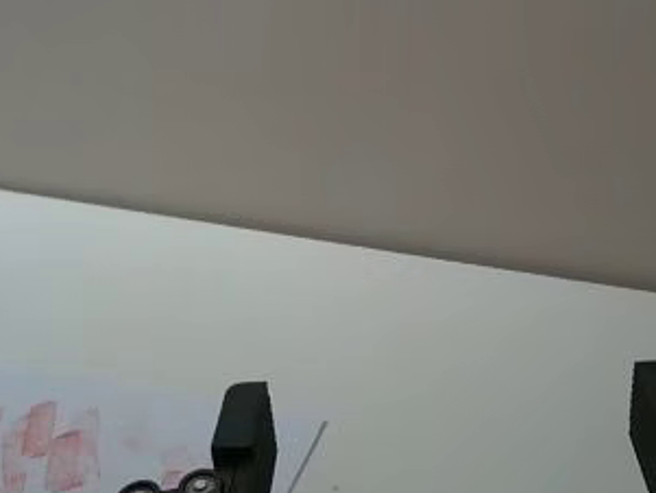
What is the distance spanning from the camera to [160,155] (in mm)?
620

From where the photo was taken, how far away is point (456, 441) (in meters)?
0.406

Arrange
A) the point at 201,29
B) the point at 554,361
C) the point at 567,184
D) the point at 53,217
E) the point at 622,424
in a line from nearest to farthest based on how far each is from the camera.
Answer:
1. the point at 622,424
2. the point at 554,361
3. the point at 567,184
4. the point at 201,29
5. the point at 53,217

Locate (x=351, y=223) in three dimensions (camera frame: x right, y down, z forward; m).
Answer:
(0.017, -0.016, 0.577)

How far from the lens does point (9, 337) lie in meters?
0.506

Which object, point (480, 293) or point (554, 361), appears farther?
point (480, 293)

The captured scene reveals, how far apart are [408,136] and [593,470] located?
0.236 metres

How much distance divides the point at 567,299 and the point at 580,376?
0.229 ft

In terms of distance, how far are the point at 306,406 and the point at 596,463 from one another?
0.468 feet

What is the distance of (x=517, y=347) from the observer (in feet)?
1.513

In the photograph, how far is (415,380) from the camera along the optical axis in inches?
17.57

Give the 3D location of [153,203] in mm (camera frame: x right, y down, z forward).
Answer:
(-125, -32, 641)

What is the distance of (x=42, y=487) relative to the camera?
0.405 metres

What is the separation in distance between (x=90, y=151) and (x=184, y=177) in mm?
78

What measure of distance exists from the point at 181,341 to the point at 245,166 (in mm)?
149

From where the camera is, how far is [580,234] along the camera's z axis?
511 mm

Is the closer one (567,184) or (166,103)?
(567,184)

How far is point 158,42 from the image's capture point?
579mm

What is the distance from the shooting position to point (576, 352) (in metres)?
0.453

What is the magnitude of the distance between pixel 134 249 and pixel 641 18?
354 mm

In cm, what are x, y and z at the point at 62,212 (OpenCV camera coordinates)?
(-19.1, -2.6, 64.8)

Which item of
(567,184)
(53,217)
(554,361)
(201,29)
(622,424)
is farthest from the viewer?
(53,217)

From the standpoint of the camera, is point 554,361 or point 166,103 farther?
point 166,103
